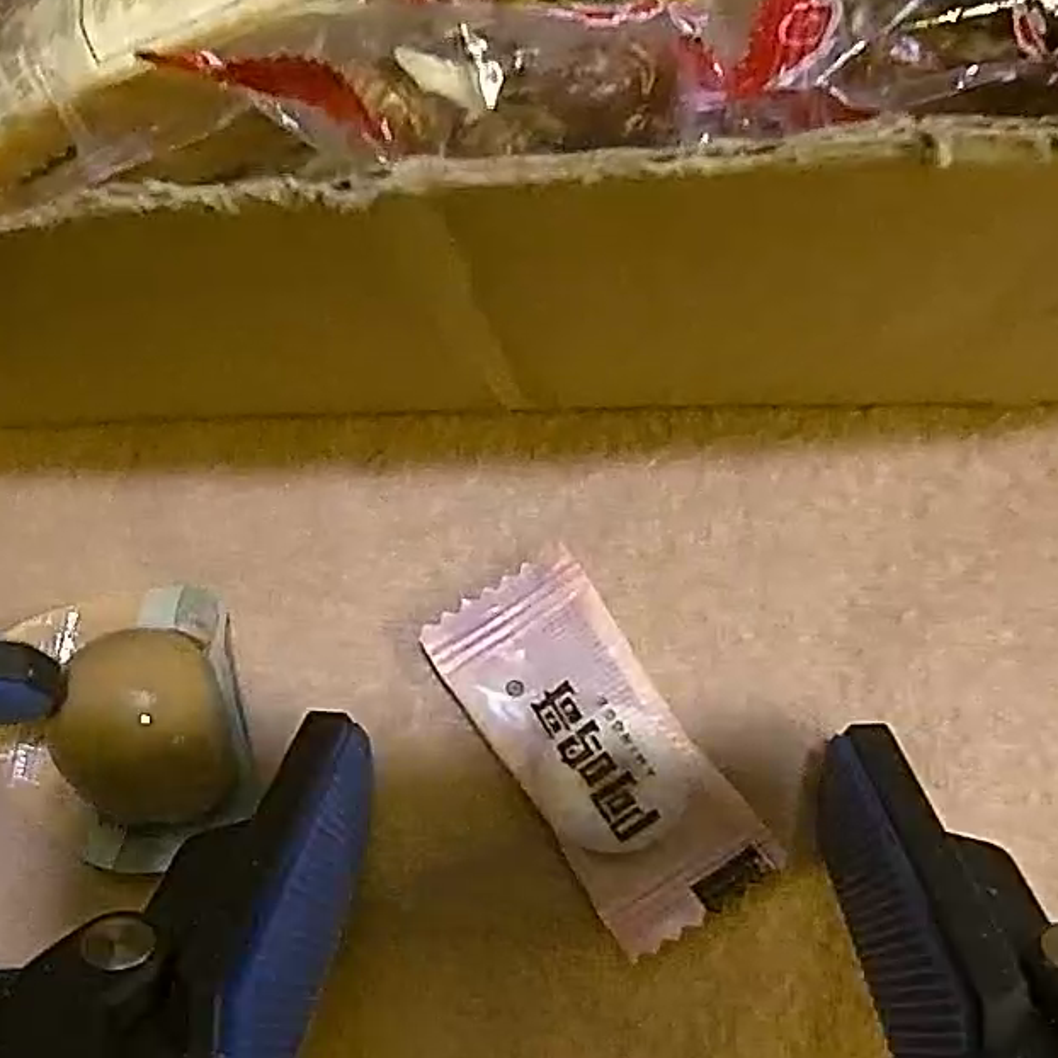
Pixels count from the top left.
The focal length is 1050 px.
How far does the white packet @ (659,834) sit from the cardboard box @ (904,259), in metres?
0.071 m
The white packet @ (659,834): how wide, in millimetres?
20 mm
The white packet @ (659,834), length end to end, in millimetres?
48 mm
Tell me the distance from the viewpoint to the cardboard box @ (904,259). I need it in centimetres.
9.4 cm
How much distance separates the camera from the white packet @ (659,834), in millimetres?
119 mm
